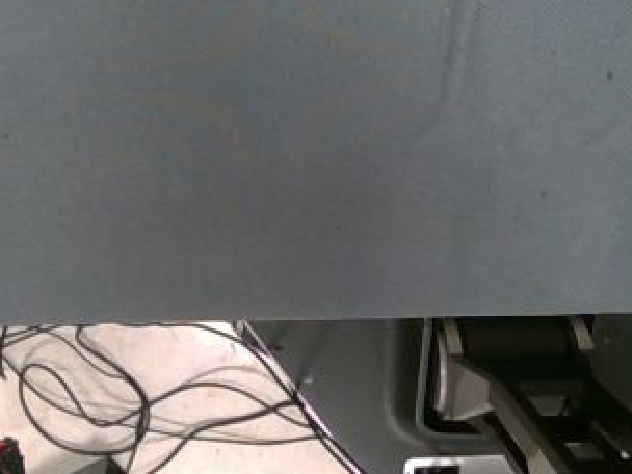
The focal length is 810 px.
### Who is nearer to the camera, point (x=290, y=136) or point (x=156, y=472)?
Point (x=290, y=136)

### How far does point (x=499, y=200) lie from the point of view of this shot? (Unit: centimetres) A rough figure will do.
About 25 centimetres

### camera to point (x=408, y=294) distance pls
(Unit: centimetres) A rough figure will do.
About 26 centimetres

### From where this photo was taken, how far away is point (x=306, y=121)? (Unit: centimetres) A rough figure will do.
About 23 centimetres

### What's the range from the camera to point (x=208, y=192)? (Unit: centimetres) A rough figure will do.
About 24 centimetres

### At what distance from the camera does point (x=545, y=262) appear? (Unit: centimetres) A rough figure will do.
About 26 centimetres

